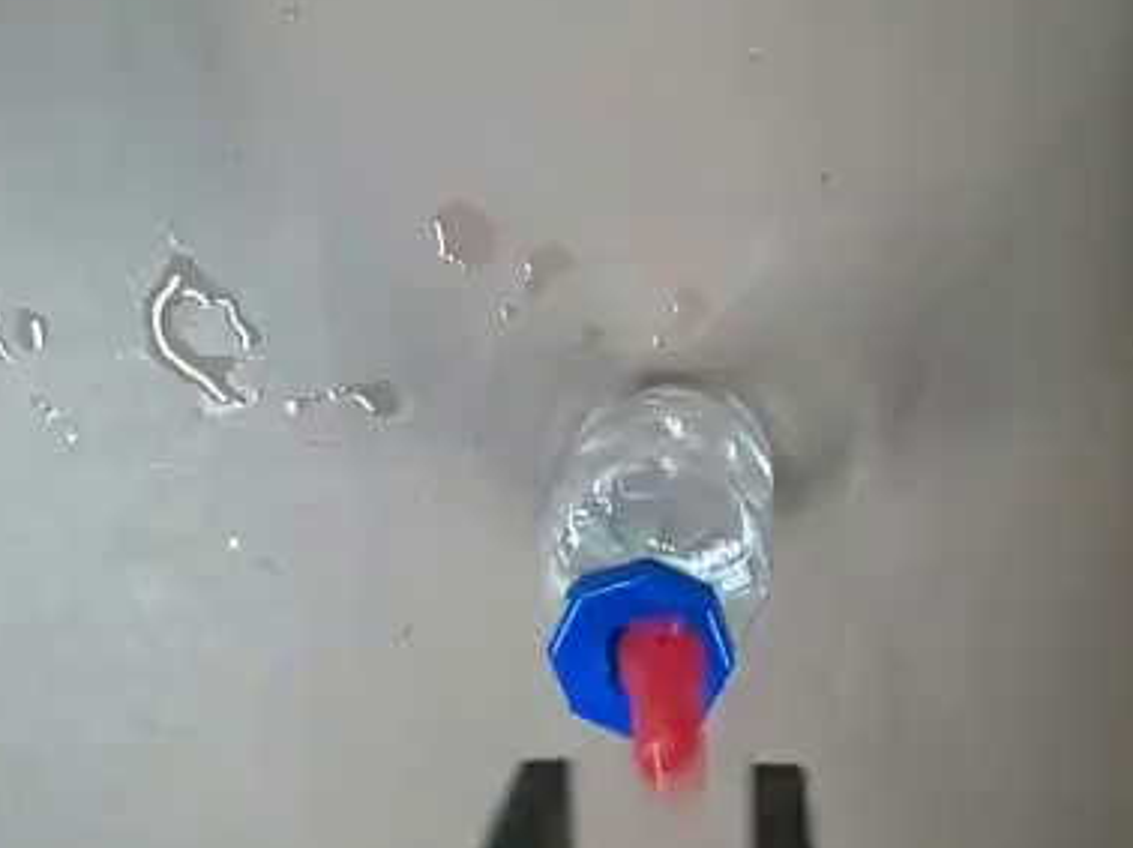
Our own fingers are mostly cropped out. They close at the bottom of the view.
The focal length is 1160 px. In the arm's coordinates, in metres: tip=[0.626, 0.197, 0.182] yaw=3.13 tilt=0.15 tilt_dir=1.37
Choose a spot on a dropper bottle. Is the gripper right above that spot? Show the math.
Dropper bottle: pixel (663, 495)
Going straight down, the gripper lands at: (697, 591)
Error right in the picture ≈ -0.010 m
Error up in the picture ≈ 0.006 m
Picture right, in the arm's axes = (cos(yaw), sin(yaw)) = (cos(3.13), sin(3.13)) = (-1.000, 0.012)
Picture up, in the arm's axes = (-sin(yaw), cos(yaw)) = (-0.012, -1.000)
Move = error right · picture right + error up · picture up = -0.010 · (-1.000, 0.012) + 0.006 · (-0.012, -1.000) = (0.010, -0.006) m
New position = tip + move = (0.626, 0.197) + (0.010, -0.006) = (0.636, 0.191) m
Length of the move = √(0.010² + (-0.006)²) = 0.012 m
Lined up (within 0.02 m)? 0.012 < 0.02, so yes
